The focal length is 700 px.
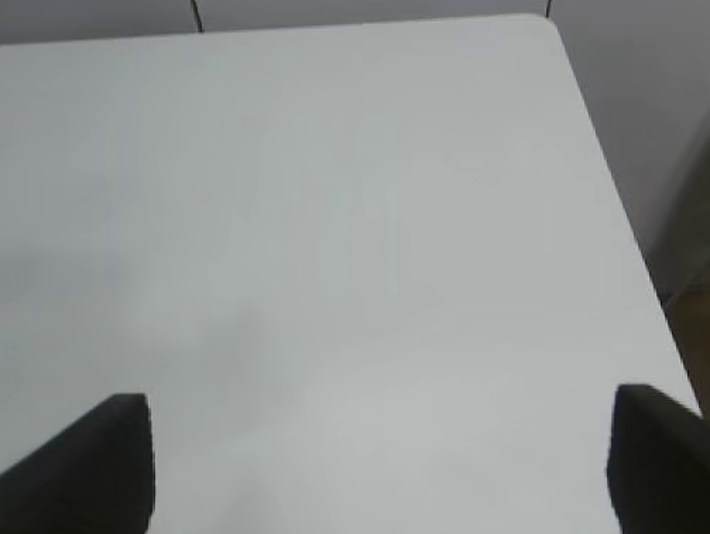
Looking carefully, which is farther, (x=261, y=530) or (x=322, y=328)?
(x=322, y=328)

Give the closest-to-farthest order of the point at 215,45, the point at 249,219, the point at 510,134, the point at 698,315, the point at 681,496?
the point at 681,496 < the point at 249,219 < the point at 510,134 < the point at 215,45 < the point at 698,315

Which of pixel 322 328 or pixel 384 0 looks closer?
pixel 322 328

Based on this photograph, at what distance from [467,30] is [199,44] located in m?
0.245

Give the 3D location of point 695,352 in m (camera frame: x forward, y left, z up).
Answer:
(1.251, -0.599, -0.150)

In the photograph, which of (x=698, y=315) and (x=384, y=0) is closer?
(x=384, y=0)

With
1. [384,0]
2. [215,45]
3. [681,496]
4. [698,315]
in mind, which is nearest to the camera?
[681,496]

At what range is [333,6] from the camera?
70.7 centimetres

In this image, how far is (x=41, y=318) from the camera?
47.6cm

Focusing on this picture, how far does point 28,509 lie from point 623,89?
890 mm

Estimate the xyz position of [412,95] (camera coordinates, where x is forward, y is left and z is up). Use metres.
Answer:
(0.600, -0.049, 0.147)

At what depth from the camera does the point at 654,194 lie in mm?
1041

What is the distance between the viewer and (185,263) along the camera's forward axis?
0.501 m

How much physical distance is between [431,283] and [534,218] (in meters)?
0.099

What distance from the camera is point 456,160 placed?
559 mm

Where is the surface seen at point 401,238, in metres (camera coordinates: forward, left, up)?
(0.515, -0.034, 0.021)

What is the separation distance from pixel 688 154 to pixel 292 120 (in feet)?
2.104

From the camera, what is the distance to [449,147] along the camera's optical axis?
56.7 cm

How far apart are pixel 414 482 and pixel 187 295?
196 mm

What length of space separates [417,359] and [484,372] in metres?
0.044

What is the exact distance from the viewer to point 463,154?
56.2 cm

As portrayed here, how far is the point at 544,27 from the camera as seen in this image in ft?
2.141

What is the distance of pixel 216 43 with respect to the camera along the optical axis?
63.6cm
